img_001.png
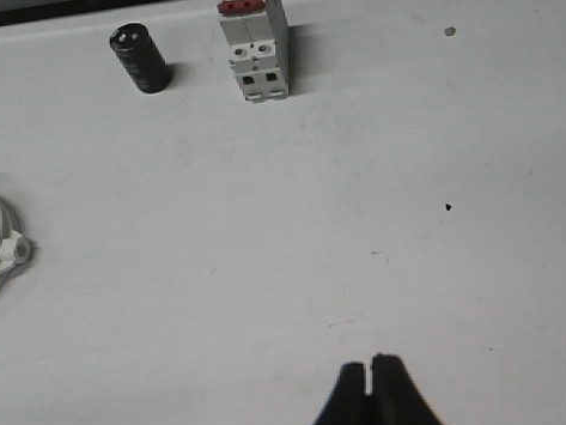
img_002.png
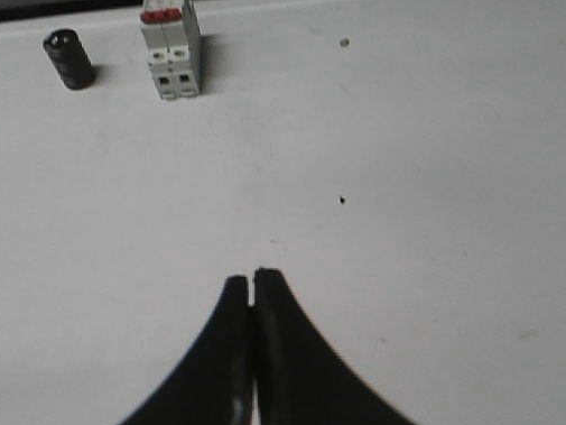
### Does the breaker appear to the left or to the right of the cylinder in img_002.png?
right

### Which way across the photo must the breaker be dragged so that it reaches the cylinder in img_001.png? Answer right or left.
left

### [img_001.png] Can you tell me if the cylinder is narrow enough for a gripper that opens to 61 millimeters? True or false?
true

